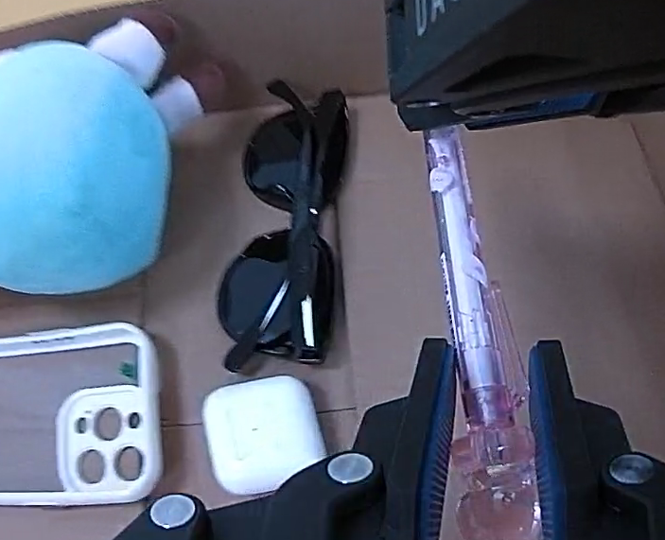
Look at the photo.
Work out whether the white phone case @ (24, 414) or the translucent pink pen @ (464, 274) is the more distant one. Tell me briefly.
Looks like the white phone case.

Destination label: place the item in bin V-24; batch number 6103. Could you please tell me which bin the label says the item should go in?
V-24

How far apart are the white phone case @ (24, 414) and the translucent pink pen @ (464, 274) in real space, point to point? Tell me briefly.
About 186 millimeters.

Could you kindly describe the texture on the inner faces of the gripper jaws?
Fine ridges

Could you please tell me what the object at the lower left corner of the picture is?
A phone case

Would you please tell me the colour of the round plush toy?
The round plush toy is light blue.

